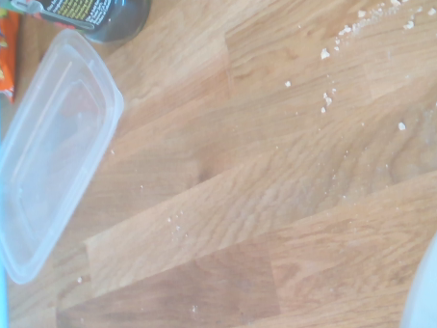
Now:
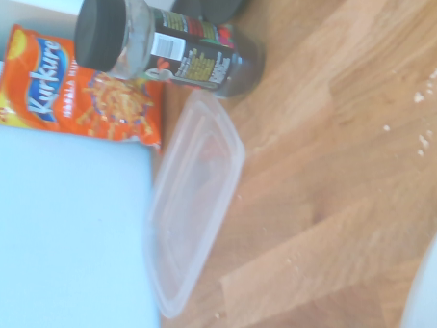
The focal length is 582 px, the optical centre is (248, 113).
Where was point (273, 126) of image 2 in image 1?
[158, 77]
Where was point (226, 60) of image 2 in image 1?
out of view
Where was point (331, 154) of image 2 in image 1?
[224, 109]
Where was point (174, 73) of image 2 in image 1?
[46, 7]
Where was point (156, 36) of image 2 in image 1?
out of view
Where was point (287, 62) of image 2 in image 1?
[177, 8]
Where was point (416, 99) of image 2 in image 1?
[321, 56]
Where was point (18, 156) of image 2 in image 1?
out of view
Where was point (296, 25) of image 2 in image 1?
out of view
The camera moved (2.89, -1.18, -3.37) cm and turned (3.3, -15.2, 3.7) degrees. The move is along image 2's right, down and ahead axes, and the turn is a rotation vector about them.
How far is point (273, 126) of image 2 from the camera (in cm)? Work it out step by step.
Same point in image 1: (158, 77)
Lens distortion: small
With the camera's turn undone = (158, 77) rotated by (-3.3, 15.2, -3.7) degrees = (312, 112)
Parallax in x = 312 - 273 = 39 px
Pixels from centre = 312 - 248 = 64 px
Depth = (focal length × move right - pixels from centre × move ahead) / parallax = (582 × 2.89 - 64 × (-3.37)) / 39 = (1681.98 - (-215.68)) / 39 = 1897.66 / 39 = 48.7 cm
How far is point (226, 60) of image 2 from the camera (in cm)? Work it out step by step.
Same point in image 1: out of view, so can't triangulate
Estimated depth ≈ 49.8 cm
